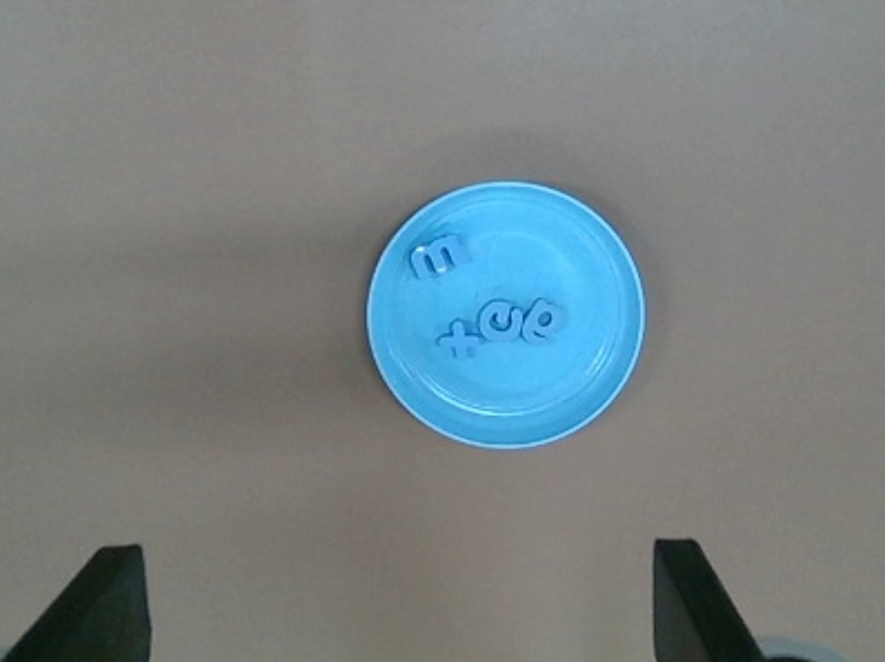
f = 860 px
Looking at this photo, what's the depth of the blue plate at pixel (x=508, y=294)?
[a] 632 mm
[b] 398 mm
[a]

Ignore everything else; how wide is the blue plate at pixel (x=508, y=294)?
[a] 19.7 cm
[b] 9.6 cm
[a]

